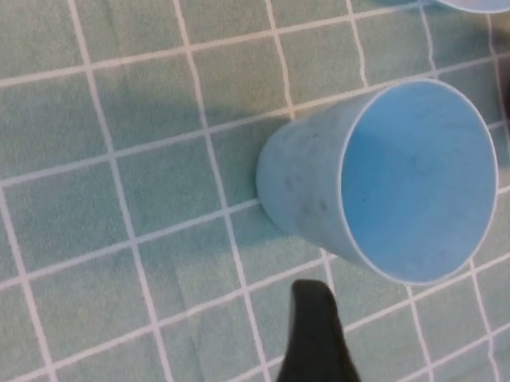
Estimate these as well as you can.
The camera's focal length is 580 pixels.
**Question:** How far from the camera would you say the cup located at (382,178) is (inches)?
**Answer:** 11.1 inches

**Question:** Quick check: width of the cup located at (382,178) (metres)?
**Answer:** 0.093 metres

